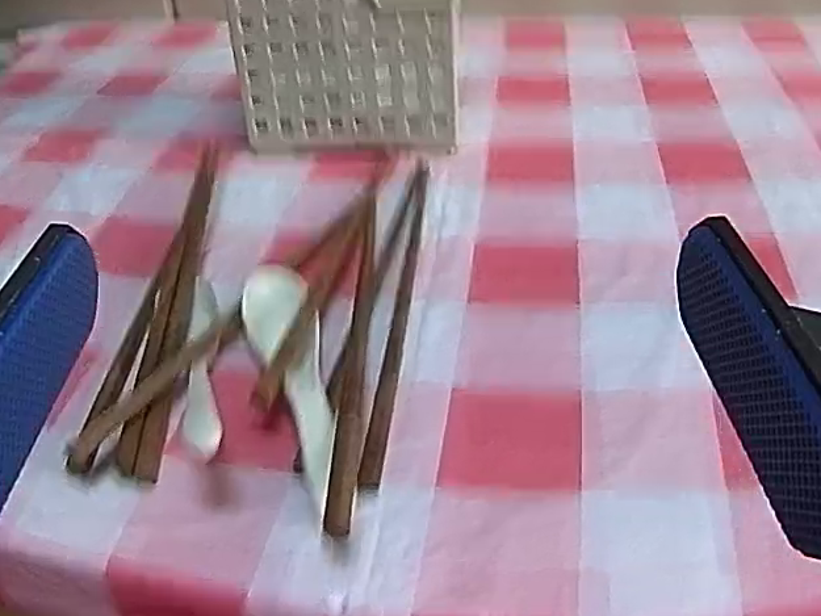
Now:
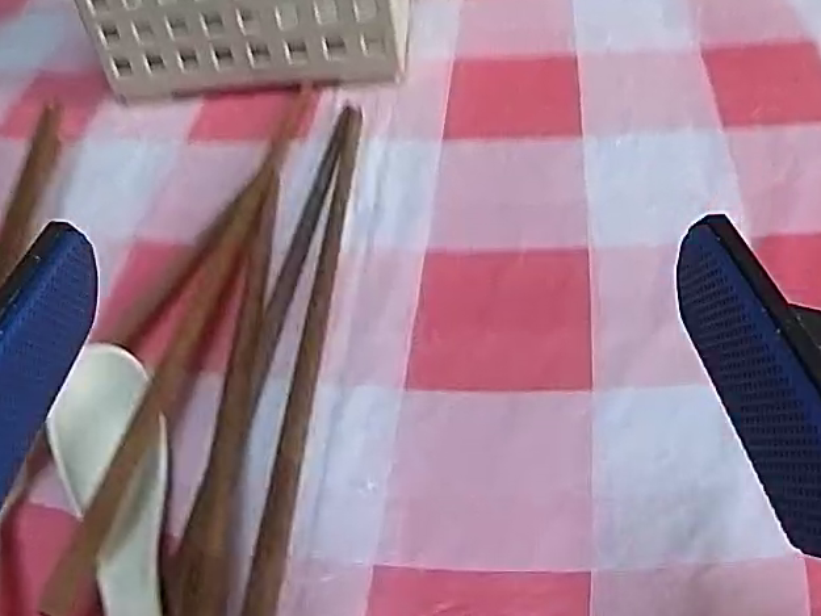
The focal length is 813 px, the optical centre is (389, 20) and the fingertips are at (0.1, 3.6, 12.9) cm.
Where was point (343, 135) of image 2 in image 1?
[418, 181]
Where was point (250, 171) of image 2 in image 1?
[356, 195]
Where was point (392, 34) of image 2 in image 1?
[452, 121]
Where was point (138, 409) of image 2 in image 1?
[299, 310]
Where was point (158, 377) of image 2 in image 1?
[310, 295]
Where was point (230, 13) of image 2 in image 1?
[346, 95]
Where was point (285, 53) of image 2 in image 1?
[379, 126]
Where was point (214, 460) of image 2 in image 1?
[349, 346]
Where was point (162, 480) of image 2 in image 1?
[316, 349]
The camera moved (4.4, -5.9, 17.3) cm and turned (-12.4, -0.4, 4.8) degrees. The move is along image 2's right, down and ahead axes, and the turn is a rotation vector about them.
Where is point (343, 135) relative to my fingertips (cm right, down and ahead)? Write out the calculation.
Match in image 1: (418, 181)
Lens distortion: small
Without the rotation = (418, 181) rotated by (12.4, 0.4, -4.8) degrees = (429, 0)
Shift in y = 0 - 135 = -135 px
Pixels from centre = 0 - 20 = -20 px
Depth = (focal length · move down - pixels from centre · move ahead) / shift = (813 · (-5.9) - (-20) · 17.3) / (-135) = (-4796.7 - (-346)) / (-135) = -4450.7 / (-135) = 33.0 cm
Right of the camera = (x - centre x) · depth / focal length = (343 - 389) · 33.0 / 813 = -1.9 cm
Down from the camera = (y - centre y) · depth / focal length = (135 - 20) · 33.0 / 813 = 4.7 cm
Offset = (right, down, depth) - fingertips = (-1.9, 4.7, 33.0) - (0.1, 3.6, 12.9) = (-2.0, 1.1, 20.1) cm
Between the fingers? no
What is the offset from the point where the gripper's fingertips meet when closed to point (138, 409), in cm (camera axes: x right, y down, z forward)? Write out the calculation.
Match in image 1: (299, 310)
Lens distortion: too large to triangulate
Depth ≈ 21.3 cm
Right of the camera ≈ -7.4 cm
Down from the camera ≈ 11.5 cm
Offset = (right, down, depth) - fingertips = (-7.4, 11.5, 21.3) - (0.1, 3.6, 12.9) = (-7.5, 7.9, 8.4) cm
Between the fingers? no
